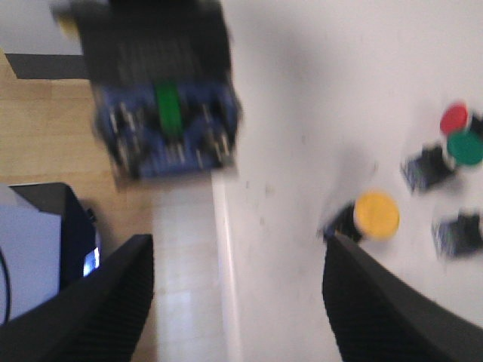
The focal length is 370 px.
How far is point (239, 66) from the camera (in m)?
0.399
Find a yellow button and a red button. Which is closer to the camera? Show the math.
Yellow button: at (376, 211), depth ≈ 32.2 cm
Red button: at (455, 117), depth ≈ 41.6 cm
Comparison: 32.2 < 41.6
Closer to the camera: yellow button
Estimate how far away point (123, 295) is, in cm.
8.9
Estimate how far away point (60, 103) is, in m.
1.088
